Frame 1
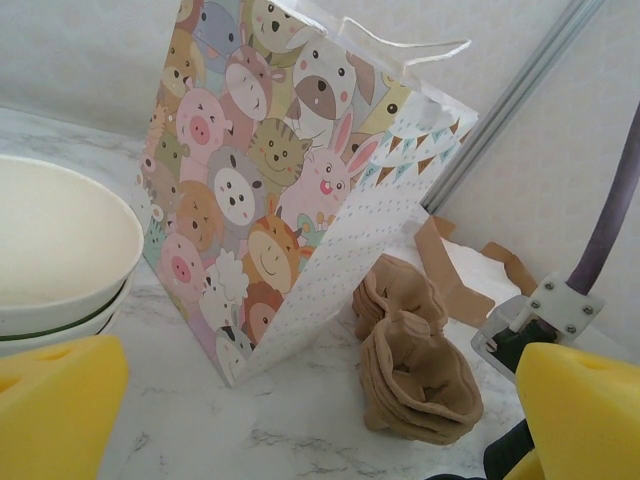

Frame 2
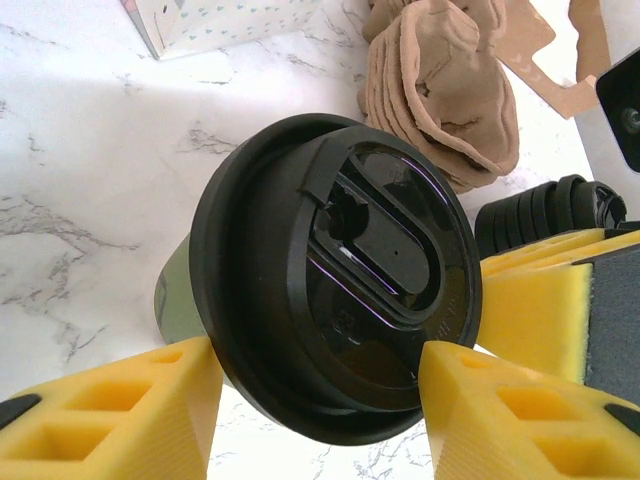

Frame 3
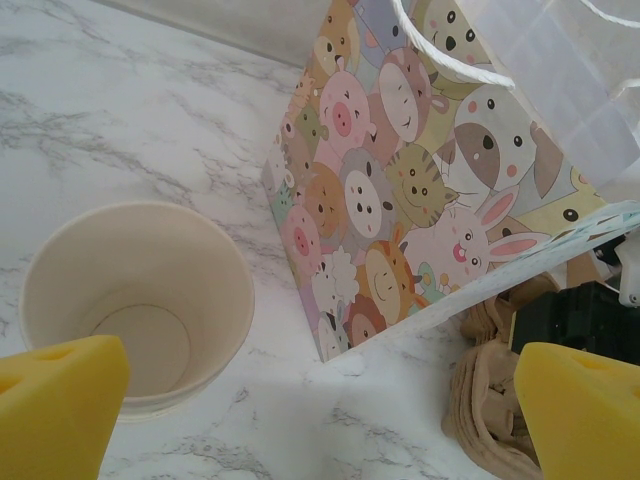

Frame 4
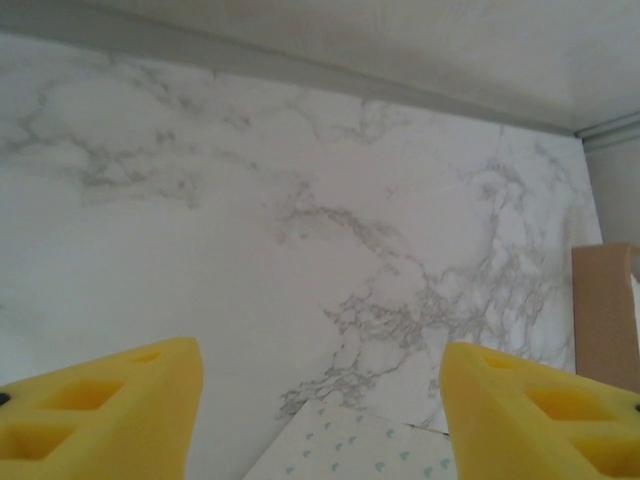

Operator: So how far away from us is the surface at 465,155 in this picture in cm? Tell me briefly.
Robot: I'd say 33.4cm.
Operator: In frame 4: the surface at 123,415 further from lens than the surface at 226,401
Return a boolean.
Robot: False
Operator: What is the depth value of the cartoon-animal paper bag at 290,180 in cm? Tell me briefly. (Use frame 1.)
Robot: 25.6cm.
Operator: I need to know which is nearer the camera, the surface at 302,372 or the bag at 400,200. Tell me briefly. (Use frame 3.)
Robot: The nearer one is the bag at 400,200.
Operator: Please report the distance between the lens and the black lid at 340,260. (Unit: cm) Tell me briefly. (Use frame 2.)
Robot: Somewhere near 8.6cm.
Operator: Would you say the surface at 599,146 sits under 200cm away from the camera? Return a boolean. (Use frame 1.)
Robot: True
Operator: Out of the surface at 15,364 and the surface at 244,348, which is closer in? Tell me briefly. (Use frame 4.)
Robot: Going with the surface at 15,364.
